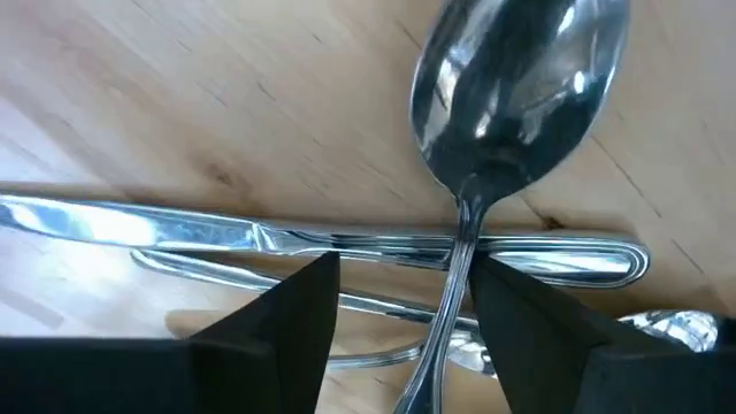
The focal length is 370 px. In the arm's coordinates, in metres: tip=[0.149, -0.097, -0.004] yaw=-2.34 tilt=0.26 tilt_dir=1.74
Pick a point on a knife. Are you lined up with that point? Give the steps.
Knife: at (289, 235)
Going straight down, the gripper lands at: (406, 267)
Offset right in the image ≈ -0.037 m
Offset up in the image ≈ 0.006 m
Image right, in the arm's axes = (cos(yaw), sin(yaw)) = (cos(-2.34), sin(-2.34)) = (-0.696, -0.718)
Image up, in the arm's axes = (-sin(yaw), cos(yaw)) = (0.718, -0.696)
Move = offset right × image right + offset up × image up = -0.037 × (-0.696, -0.718) + 0.006 × (0.718, -0.696) = (0.030, 0.022) m
New position = tip + move = (0.149, -0.097) + (0.030, 0.022) = (0.179, -0.075) m
Distance to move = √(0.030² + 0.022²) = 0.037 m
Lined up (within 0.02 m)? 0.037 ≥ 0.02, so no
